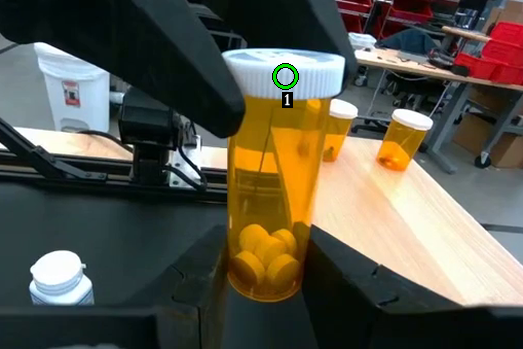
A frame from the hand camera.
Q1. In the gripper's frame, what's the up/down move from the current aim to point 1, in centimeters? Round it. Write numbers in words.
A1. Up by five centimetres

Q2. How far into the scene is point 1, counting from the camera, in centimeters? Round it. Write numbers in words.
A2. Six centimetres

